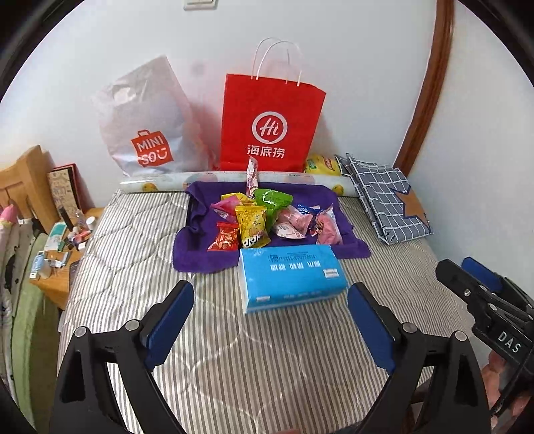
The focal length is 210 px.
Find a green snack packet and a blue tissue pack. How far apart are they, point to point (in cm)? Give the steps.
Green snack packet: pixel (275, 201), depth: about 37.6 cm
Blue tissue pack: pixel (284, 276), depth: about 28.2 cm
Difference across the image: about 11.8 cm
Depth difference = 37.6 - 28.2 = 9.4 cm
Distance = sqrt(difference across the image^2 + depth difference^2) = sqrt(11.8^2 + 9.4^2) = 15.1 cm
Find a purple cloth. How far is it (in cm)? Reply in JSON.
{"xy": [192, 256], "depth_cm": 30.9}
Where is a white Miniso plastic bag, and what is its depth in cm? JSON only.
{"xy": [149, 128], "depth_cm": 34.8}
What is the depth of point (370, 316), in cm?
8.2
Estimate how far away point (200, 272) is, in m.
0.32
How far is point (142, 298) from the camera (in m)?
0.27
